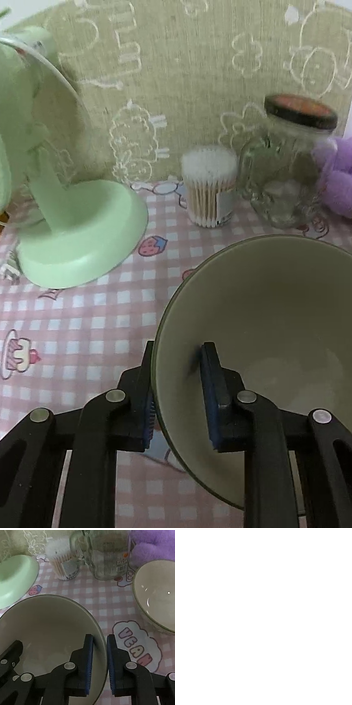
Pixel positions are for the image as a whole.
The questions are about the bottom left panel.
Guess how far the pale green-grey bowl seen at (46, 625) is from the lens.

0.159 m

Estimate depth: the spot at (116, 606).

0.237 m

What is the distance between the pale green-grey bowl seen at (46, 625) and the spot at (41, 535), measured point to point?

0.260 m

Which is further into the scene, the spot at (67, 680) or the spot at (41, 535)?

The spot at (41, 535)

Please report the distance between the lens and the spot at (60, 680).

0.070 m

What depth does the camera see the spot at (24, 587) at?

0.281 m

Please report the distance between the lens and the spot at (109, 588).

0.257 m

Is the spot at (97, 556) less than 0.092 m away from where the picture was taken?

No

